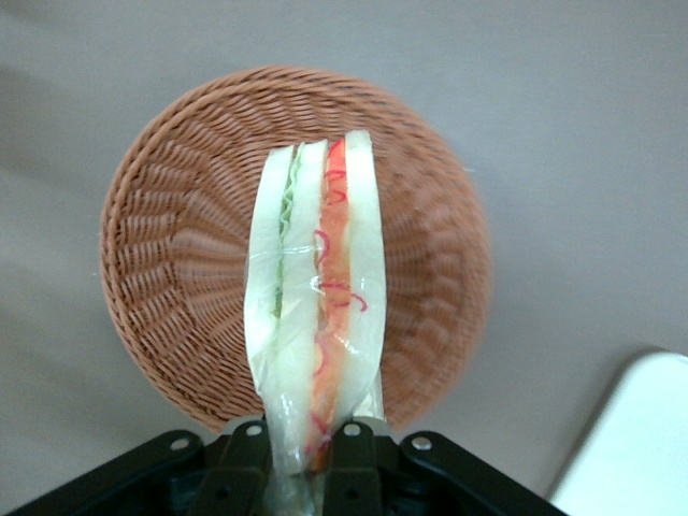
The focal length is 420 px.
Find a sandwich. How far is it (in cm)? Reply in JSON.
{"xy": [314, 312], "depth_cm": 13.4}
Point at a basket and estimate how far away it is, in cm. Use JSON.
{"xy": [430, 258], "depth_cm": 33.1}
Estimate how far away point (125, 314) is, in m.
0.328
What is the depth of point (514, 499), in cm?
8.9
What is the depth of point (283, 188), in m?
0.159
